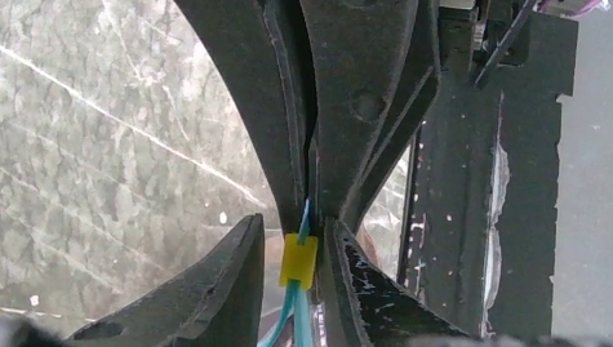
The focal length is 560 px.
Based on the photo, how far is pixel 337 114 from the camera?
127 mm

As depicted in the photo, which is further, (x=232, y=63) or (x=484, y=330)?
(x=484, y=330)

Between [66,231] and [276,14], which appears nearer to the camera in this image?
[276,14]

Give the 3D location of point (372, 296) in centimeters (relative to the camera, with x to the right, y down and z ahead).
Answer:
(1.1, 2.0, 9.1)

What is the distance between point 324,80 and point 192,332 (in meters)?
0.06

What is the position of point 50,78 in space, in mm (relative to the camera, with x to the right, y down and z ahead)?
(-190, -71, 415)

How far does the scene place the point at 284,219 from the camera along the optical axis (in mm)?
156

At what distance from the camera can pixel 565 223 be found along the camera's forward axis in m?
0.43

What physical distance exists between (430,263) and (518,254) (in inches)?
2.73

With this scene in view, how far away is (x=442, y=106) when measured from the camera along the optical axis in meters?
0.44

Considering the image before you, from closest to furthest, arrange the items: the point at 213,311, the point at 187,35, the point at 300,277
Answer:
the point at 213,311, the point at 300,277, the point at 187,35

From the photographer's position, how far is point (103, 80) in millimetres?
418

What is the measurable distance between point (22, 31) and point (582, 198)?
1.481 ft

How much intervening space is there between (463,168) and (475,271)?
3.13 inches

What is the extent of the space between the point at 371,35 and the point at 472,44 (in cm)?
6.3

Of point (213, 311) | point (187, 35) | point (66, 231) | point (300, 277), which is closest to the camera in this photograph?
point (213, 311)

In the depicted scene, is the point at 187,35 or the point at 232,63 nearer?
the point at 232,63

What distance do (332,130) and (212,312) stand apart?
0.06 meters

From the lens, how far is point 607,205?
0.44m

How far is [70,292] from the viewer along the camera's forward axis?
396 millimetres

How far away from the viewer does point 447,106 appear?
17.23 inches

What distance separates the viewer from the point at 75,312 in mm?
395

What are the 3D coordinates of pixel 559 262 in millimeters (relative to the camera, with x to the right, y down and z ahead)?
(197, 69, 429)
